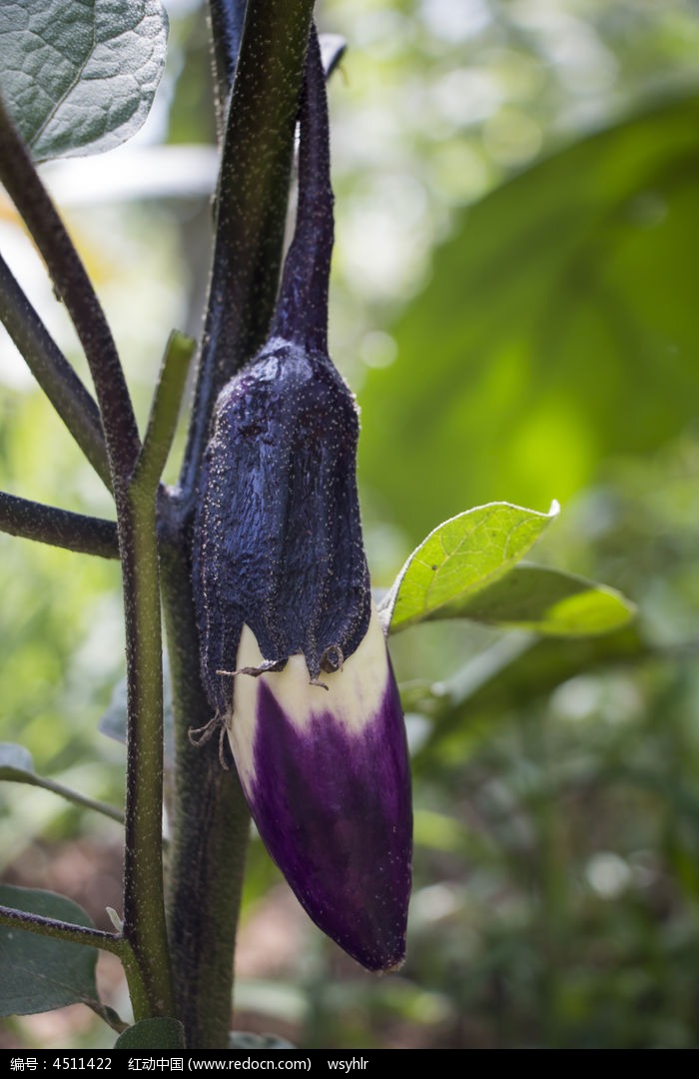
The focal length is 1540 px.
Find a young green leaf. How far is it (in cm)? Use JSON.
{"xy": [542, 604], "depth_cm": 30.8}
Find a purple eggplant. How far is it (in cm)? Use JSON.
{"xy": [304, 602], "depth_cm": 22.3}
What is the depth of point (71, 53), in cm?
25.9
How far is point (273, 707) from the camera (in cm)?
22.1
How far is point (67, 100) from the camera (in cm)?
25.9
